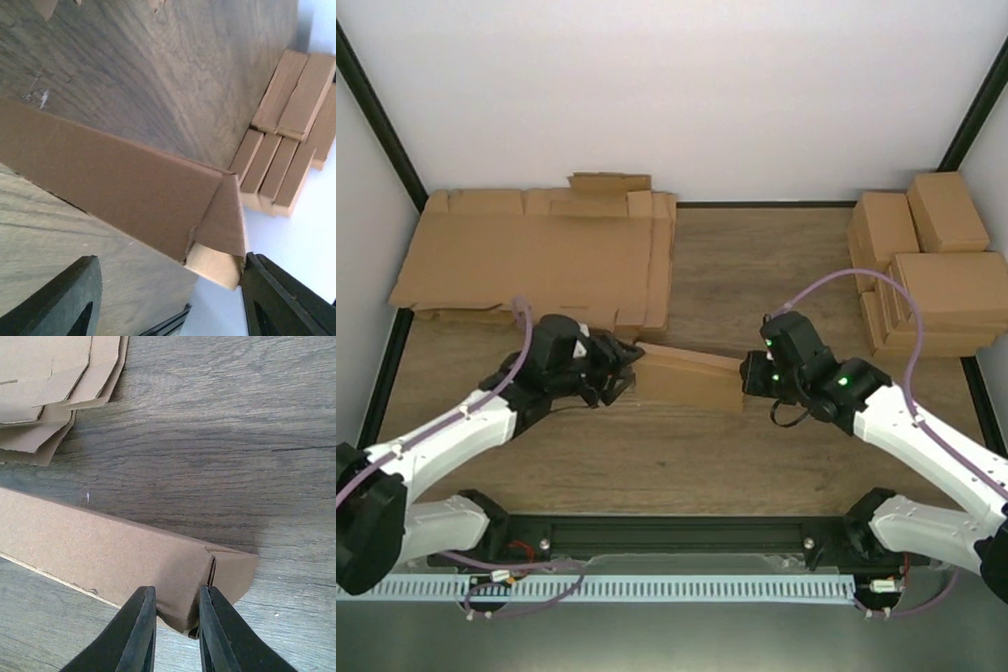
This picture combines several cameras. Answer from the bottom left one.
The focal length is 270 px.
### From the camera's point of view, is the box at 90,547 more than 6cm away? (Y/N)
Y

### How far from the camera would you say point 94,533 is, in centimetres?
12.0cm

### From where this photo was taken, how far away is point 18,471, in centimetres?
34.7cm

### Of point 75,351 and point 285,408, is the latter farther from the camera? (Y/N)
N

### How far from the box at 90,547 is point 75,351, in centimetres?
29.3cm

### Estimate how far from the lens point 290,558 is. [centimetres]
20.6cm

